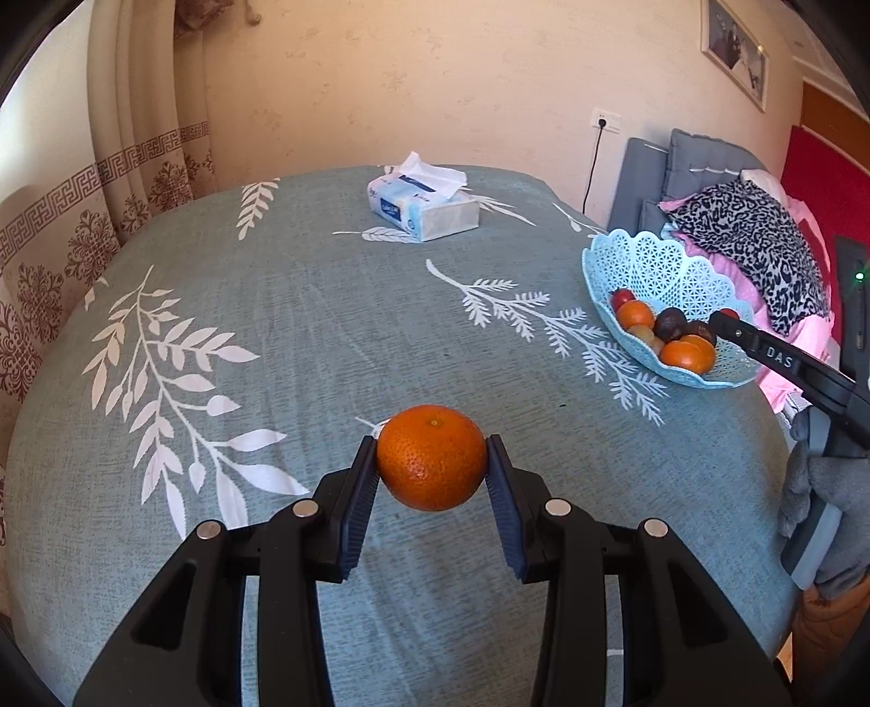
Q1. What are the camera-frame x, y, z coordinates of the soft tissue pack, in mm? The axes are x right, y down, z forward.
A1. [-15, -186, 354]

